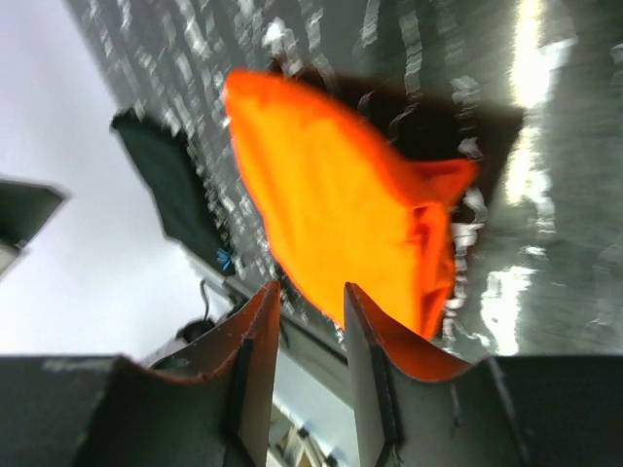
> How far sideways must you move the gripper to be aligned with the orange cloth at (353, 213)? Give it in cm. Format: JSON Use signs: + is right.
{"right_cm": 2.7}
> How far ahead along the tool axis is the orange cloth from the TCP? Give it in cm. Format: JSON
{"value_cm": 8.8}
